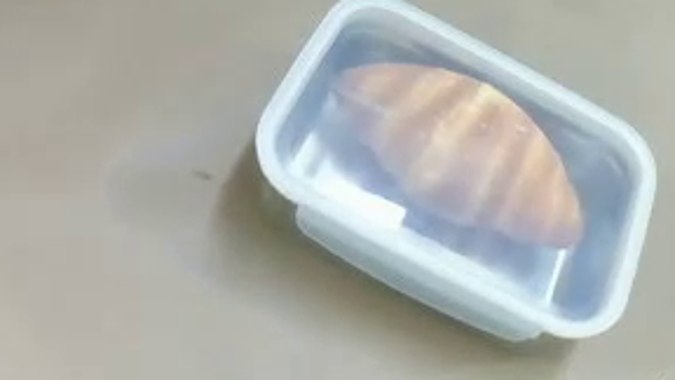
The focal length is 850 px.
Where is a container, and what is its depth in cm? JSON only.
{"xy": [493, 202], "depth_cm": 42.3}
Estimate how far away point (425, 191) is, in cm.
41.9
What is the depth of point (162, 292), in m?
0.39
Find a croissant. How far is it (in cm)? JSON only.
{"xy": [446, 137], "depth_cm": 42.1}
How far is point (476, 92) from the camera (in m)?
0.43
